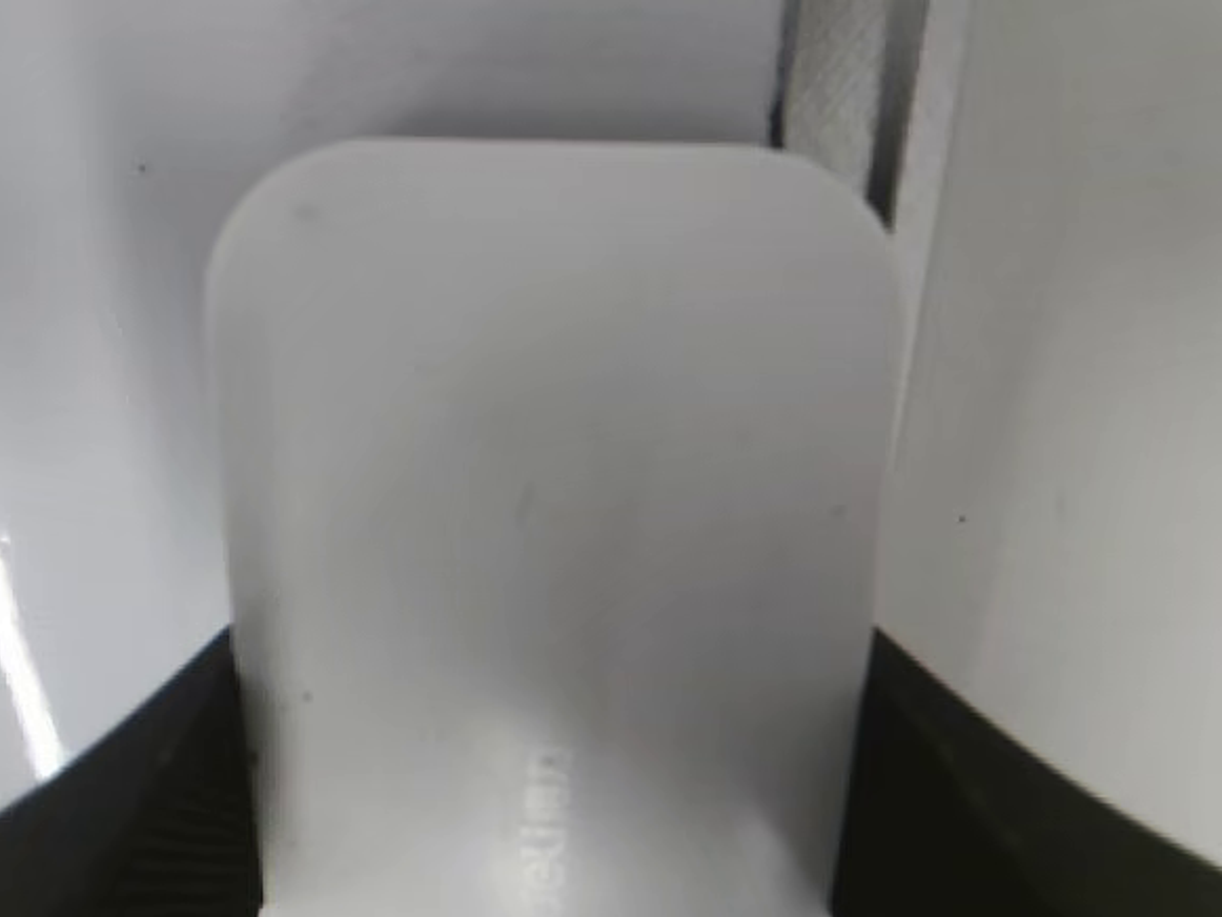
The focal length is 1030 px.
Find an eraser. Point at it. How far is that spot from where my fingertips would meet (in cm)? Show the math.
Where the fingertips would meet: pixel (543, 683), depth: about 12.1 cm
Eraser: pixel (550, 524), depth: about 9.2 cm
Ahead = object depth - fingertip depth = 9.2 - 12.1 = -2.9 cm
Right of the fingertips: about 0.1 cm
Down from the fingertips: about -2.0 cm
Straight-line distance = sqrt(ahead^2 + right^2 + down^2) = sqrt((-2.9)^2 + 0.1^2 + (-2.0)^2) = 3.5 cm
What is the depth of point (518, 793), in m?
0.100
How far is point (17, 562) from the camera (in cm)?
14.5
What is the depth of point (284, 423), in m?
0.091
